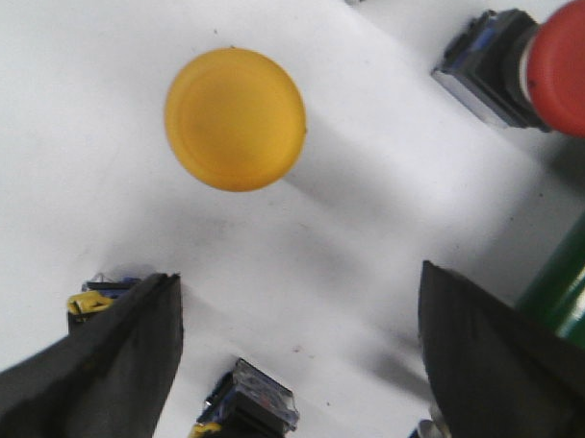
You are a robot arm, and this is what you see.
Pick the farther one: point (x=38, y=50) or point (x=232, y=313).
Between point (x=232, y=313) and point (x=38, y=50), the one that lies farther from the camera is point (x=232, y=313).
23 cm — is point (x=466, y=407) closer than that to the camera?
Yes
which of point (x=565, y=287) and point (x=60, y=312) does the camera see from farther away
Between point (x=565, y=287) and point (x=60, y=312), the greater distance from the camera belongs to point (x=60, y=312).
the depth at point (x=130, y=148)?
Point (x=130, y=148) appears at a camera distance of 20.0 cm.
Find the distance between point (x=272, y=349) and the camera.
Point (x=272, y=349) appears at a camera distance of 23.1 cm.
